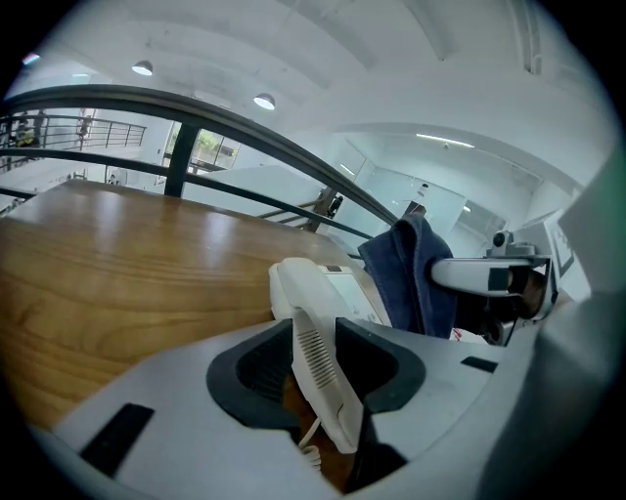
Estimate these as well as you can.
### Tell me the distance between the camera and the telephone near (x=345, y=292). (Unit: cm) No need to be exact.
23 centimetres

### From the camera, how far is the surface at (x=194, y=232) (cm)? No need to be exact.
25 centimetres

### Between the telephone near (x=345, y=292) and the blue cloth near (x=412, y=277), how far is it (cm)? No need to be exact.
12 centimetres

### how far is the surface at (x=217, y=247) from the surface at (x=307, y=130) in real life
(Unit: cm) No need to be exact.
463 centimetres

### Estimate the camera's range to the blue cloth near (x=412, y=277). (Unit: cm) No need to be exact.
12 centimetres

